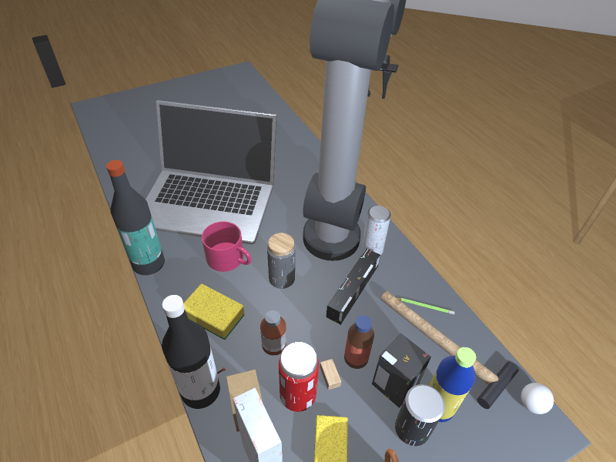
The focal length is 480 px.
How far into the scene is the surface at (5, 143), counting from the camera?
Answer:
2483 millimetres
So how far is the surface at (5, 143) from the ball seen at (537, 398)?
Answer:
2656 millimetres
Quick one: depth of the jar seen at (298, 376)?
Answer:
808 millimetres
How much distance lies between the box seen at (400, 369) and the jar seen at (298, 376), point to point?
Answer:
183 millimetres
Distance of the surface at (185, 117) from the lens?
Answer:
1270 millimetres
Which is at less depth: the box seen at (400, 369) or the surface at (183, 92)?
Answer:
the box seen at (400, 369)
